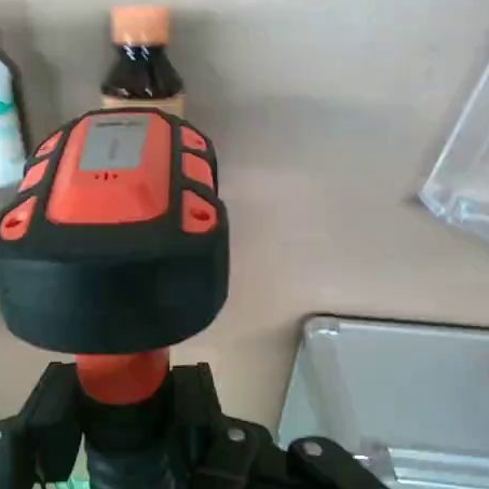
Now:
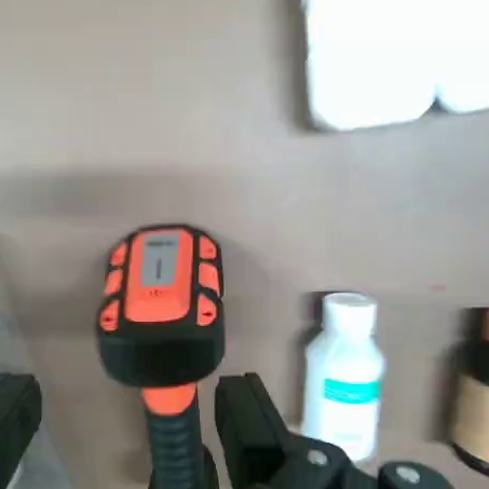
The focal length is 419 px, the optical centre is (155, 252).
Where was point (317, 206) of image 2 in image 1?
out of view
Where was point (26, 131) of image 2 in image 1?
out of view
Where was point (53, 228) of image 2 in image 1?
out of view
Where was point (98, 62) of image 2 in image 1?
out of view
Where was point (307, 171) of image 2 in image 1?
out of view
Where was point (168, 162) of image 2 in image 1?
out of view
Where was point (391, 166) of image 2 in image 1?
out of view
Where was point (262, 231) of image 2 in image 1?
out of view
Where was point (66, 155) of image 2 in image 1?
out of view
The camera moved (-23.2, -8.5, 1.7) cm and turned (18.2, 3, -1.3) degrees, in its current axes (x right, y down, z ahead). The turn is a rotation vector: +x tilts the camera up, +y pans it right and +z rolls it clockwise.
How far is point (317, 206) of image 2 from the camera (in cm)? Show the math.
In image 1: out of view, so can't triangulate
Depth by eye ≈ 22.8 cm
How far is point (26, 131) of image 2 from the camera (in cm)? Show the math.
In image 1: out of view, so can't triangulate
Depth by eye ≈ 23.2 cm
